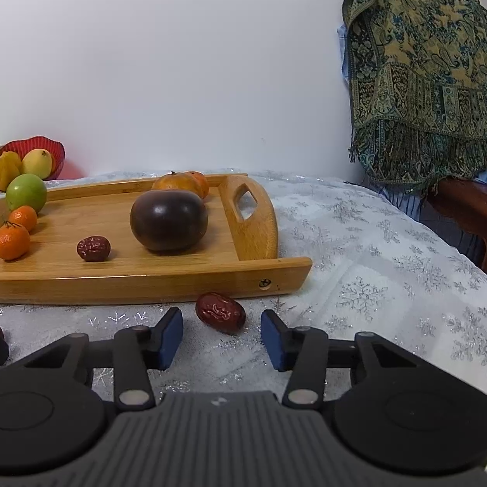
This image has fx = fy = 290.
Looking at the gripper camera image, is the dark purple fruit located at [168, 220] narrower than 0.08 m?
yep
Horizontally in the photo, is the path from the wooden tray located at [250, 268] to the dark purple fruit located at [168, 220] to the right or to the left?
left
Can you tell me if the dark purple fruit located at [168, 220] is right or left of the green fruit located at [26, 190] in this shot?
right
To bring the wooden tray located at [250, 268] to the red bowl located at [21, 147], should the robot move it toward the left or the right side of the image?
left
